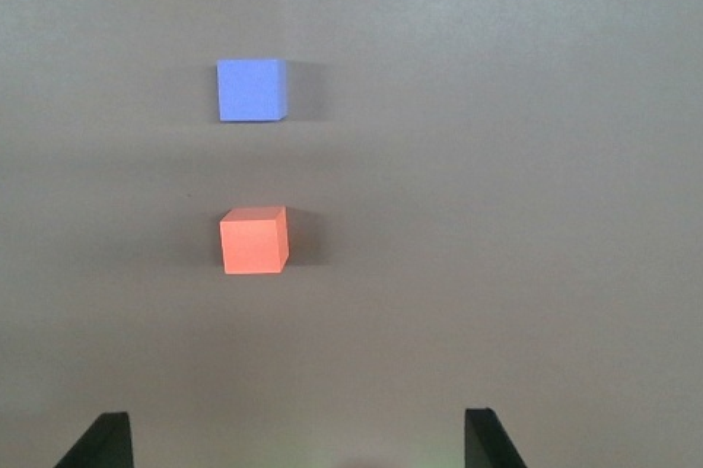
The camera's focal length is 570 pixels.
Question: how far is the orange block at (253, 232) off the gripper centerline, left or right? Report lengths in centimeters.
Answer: My estimate is 7.4 centimeters to the left.

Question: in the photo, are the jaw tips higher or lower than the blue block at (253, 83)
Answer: In the photo, the jaw tips appear lower than the blue block at (253, 83).

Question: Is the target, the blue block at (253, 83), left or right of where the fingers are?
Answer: I'd say left.

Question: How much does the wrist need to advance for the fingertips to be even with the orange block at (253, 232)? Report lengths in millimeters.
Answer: About 441 millimeters along the axis.

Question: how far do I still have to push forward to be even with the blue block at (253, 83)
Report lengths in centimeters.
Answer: 41.8 centimeters.

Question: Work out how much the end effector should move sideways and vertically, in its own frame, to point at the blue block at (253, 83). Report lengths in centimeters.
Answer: Shift 6.8 centimeters to the left and 14.2 centimeters up.

